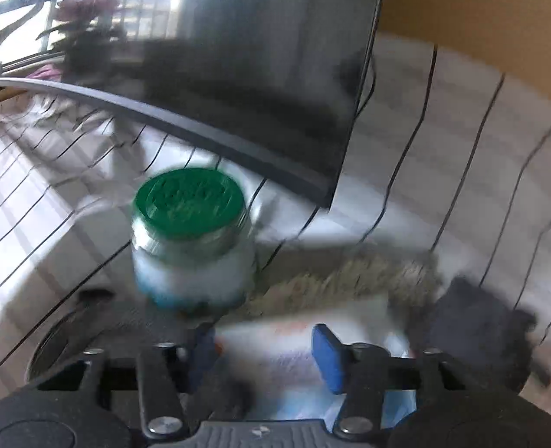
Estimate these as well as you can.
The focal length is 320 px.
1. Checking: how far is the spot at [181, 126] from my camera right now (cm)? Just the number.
18.7
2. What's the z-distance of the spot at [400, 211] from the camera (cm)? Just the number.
22.0
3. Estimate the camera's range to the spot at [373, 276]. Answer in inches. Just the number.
8.3
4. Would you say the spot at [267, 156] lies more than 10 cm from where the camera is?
Yes
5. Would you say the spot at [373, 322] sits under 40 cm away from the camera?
Yes
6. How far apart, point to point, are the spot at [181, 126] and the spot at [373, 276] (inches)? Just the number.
6.2
